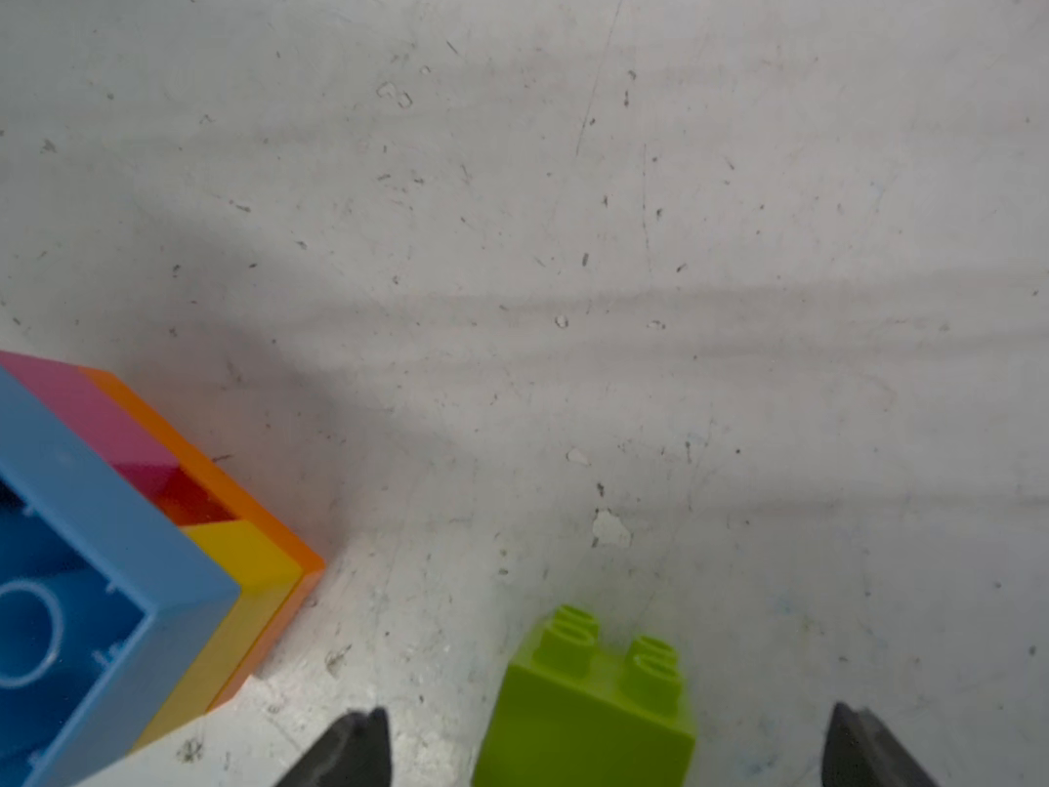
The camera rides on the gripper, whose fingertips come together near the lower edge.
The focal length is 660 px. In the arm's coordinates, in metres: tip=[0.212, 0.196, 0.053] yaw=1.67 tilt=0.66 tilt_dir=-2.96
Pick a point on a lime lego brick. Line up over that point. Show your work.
Lime lego brick: at (590, 737)
Where the gripper would land: (615, 730)
Error right in the picture ~ -0.004 m
Error up in the picture ~ -0.001 m
Picture right, in the arm's axes = (cos(yaw), sin(yaw)) = (cos(1.67), sin(1.67)) = (-0.099, 0.995)
Picture up, in the arm's axes = (-sin(yaw), cos(yaw)) = (-0.995, -0.099)
Move = error right * picture right + error up * picture up = -0.004 * (-0.099, 0.995) + (-0.001) * (-0.995, -0.099) = (0.001, -0.004) m
Goal = tip + move = (0.212, 0.196) + (0.001, -0.004) = (0.213, 0.192) m
Distance to move = sqrt(0.001**2 + (-0.004)**2) = 0.004 m
Lined up before the move (within 0.02 m)? 0.004 < 0.02, so yes
